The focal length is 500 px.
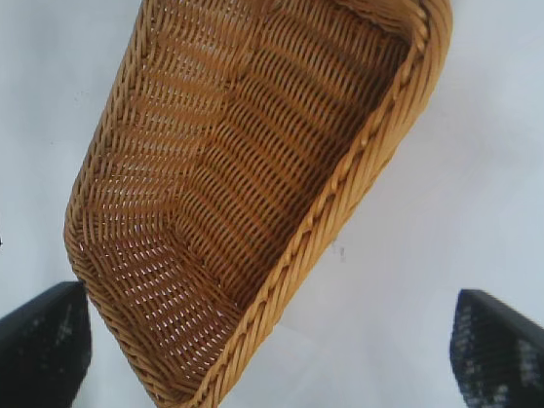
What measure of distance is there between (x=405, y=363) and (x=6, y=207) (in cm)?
52.6

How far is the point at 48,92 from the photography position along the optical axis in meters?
0.54

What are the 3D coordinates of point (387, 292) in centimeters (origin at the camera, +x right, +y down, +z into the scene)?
(6.9, 5.3, 29.7)

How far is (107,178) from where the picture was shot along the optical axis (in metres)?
0.36

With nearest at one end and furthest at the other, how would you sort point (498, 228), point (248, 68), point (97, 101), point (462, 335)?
point (462, 335) < point (498, 228) < point (248, 68) < point (97, 101)

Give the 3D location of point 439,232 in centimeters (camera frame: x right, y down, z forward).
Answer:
(9.2, 1.6, 27.4)

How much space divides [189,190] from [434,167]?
197 mm

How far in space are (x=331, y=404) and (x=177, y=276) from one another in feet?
0.47

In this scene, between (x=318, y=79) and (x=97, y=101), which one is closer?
(x=318, y=79)

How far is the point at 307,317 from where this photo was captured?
33.1 cm

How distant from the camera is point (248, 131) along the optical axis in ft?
1.16

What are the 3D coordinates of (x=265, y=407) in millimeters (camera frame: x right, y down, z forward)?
(-5, 150, 371)

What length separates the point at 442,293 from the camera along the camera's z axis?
0.912 feet

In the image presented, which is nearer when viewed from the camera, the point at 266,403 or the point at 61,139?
the point at 266,403

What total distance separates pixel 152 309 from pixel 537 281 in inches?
9.38

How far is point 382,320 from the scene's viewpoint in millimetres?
300

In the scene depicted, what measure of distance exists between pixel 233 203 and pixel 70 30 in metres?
0.28

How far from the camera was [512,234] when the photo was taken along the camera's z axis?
0.25 metres

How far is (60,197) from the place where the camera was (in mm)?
538

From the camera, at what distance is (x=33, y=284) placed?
0.59 meters

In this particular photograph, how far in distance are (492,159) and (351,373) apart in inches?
6.21

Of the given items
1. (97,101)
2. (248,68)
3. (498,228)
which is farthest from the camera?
(97,101)

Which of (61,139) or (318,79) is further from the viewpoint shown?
(61,139)
